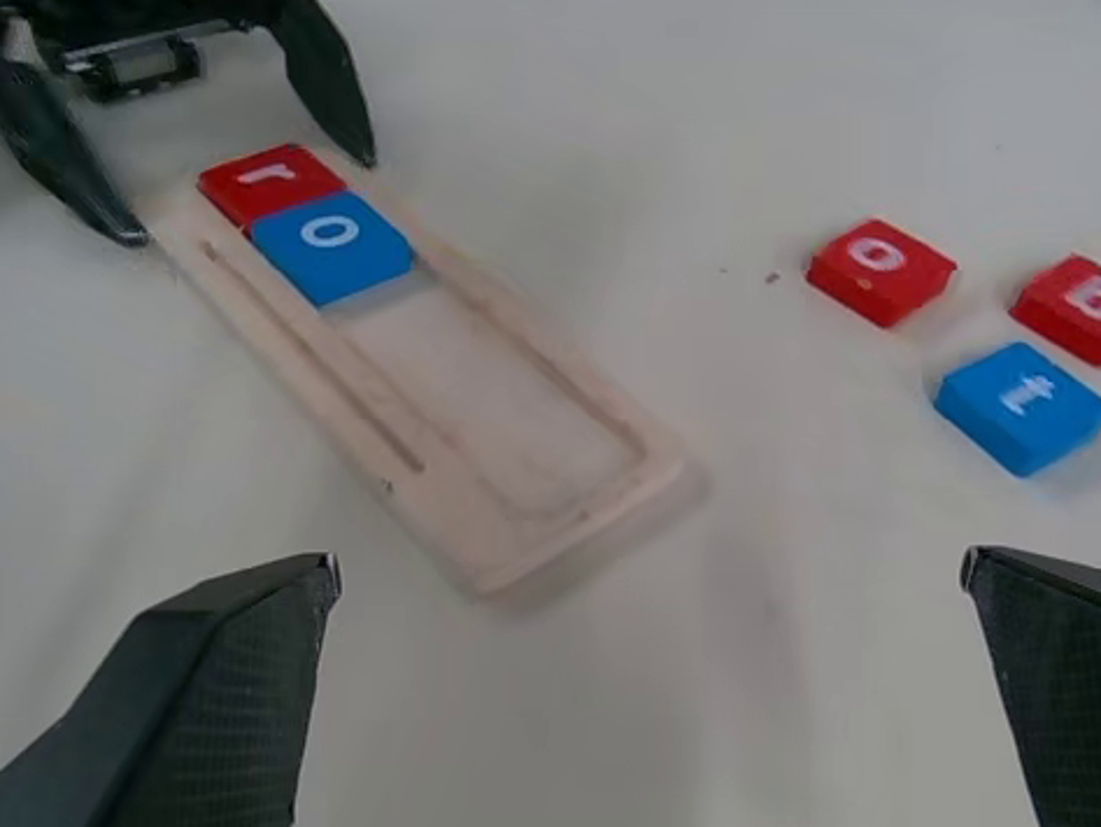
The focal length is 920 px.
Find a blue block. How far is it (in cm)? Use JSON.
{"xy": [1013, 401], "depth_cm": 22.9}
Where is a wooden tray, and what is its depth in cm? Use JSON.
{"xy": [508, 450], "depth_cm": 22.2}
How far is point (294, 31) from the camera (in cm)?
28.5
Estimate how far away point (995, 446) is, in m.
0.227
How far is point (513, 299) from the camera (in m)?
0.255
